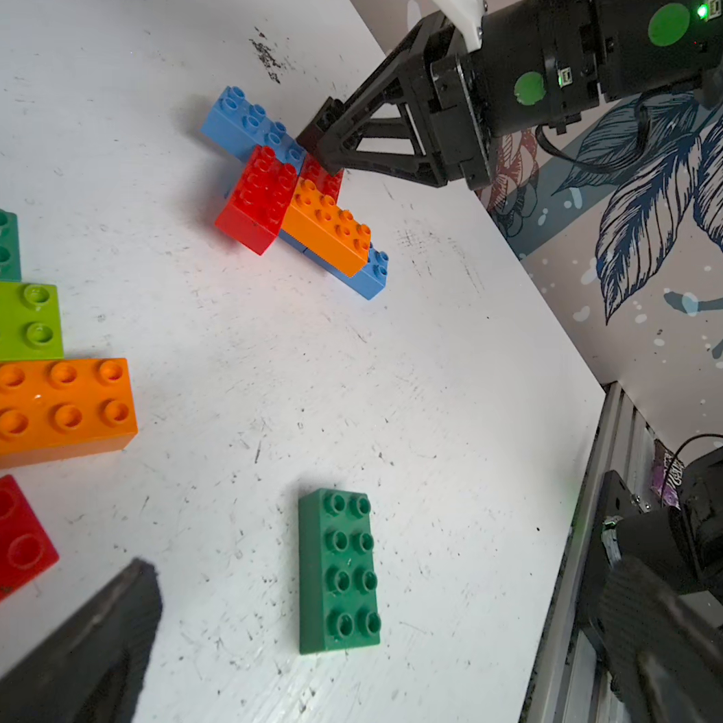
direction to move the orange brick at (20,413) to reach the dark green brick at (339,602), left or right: right
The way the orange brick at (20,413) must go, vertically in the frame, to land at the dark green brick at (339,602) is down.
